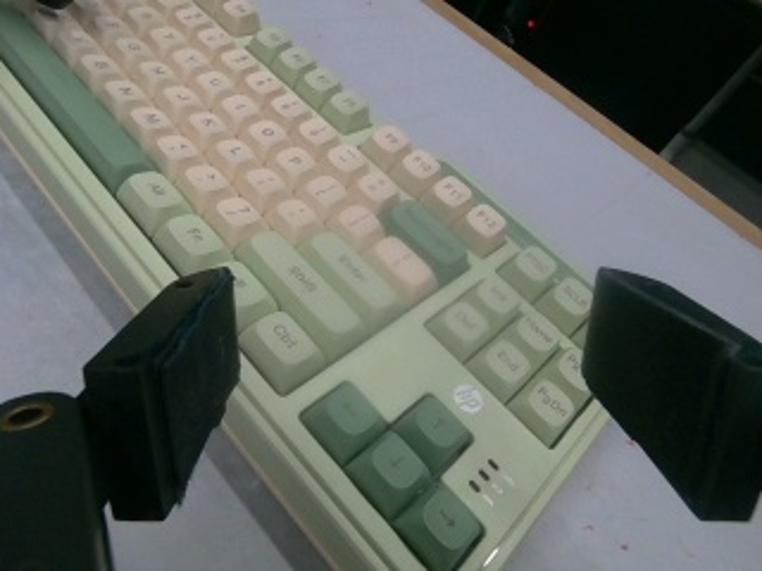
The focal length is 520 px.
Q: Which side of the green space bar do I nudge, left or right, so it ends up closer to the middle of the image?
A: left
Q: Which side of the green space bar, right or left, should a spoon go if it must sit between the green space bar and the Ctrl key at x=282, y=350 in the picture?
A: right
